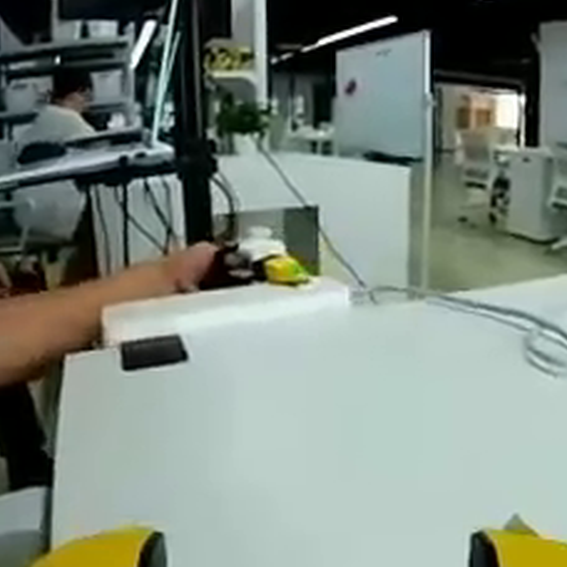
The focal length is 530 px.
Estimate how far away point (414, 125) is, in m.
2.275
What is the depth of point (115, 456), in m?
0.263
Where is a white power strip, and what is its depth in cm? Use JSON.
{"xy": [237, 304], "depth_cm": 45.7}
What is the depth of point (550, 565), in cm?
8.4
